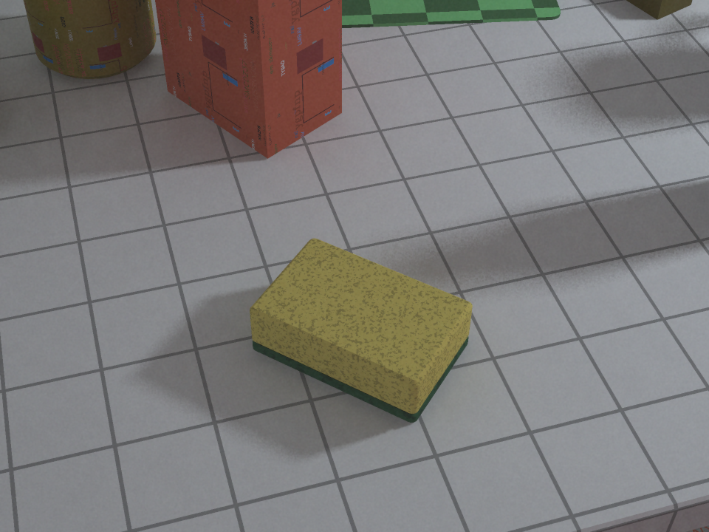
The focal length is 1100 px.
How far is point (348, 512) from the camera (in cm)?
49.1
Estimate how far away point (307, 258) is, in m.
0.56
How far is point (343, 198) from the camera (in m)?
0.64
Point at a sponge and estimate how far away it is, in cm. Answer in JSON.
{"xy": [361, 328], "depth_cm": 52.7}
